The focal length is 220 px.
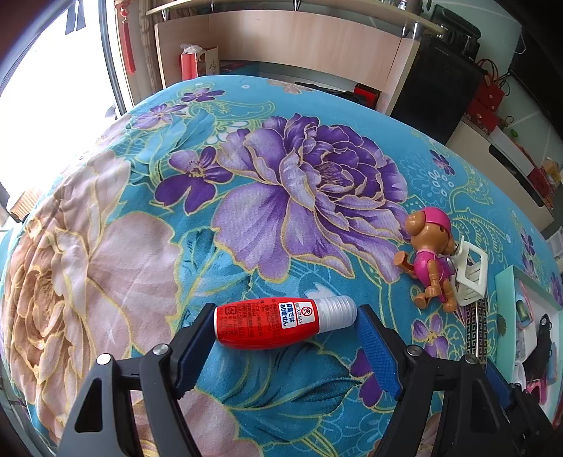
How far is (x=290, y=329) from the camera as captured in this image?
0.336 ft

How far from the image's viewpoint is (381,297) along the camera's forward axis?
0.452ft

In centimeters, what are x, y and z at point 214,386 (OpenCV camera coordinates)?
(-4.0, 7.8, 9.9)

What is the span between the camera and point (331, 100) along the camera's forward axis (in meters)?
0.274

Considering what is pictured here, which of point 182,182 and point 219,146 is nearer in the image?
point 182,182

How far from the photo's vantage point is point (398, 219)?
174 mm

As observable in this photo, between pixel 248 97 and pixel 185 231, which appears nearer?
pixel 185 231

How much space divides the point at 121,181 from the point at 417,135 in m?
0.384

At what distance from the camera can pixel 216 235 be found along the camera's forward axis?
0.145 meters

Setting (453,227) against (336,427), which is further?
(453,227)

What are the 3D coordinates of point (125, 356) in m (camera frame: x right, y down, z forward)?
(-0.101, 0.069, 0.096)

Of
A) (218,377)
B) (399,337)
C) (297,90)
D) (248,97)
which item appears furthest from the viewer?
(297,90)

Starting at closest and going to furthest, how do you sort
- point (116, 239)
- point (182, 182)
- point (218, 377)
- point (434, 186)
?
1. point (218, 377)
2. point (116, 239)
3. point (182, 182)
4. point (434, 186)

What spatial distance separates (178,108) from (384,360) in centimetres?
34.0

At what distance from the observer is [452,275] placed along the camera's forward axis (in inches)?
5.11

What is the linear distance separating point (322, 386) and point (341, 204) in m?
0.137

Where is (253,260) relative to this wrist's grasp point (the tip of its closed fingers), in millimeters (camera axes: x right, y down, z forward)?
(-21, -27, 9)

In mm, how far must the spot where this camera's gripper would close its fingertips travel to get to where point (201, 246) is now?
68

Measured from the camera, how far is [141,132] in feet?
0.623

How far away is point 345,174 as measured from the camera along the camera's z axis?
0.192m

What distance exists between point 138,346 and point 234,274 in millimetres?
80

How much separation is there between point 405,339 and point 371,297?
0.040 meters

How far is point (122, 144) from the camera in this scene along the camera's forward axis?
173mm

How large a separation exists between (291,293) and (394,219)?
0.378 ft

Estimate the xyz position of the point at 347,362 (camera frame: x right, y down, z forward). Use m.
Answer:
(0.038, 0.069, 0.114)

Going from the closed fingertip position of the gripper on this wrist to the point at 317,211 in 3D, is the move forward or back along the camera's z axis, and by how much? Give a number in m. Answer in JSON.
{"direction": "forward", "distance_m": 0.034}

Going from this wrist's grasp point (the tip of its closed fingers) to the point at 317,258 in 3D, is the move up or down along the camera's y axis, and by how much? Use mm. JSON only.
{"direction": "up", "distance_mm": 28}
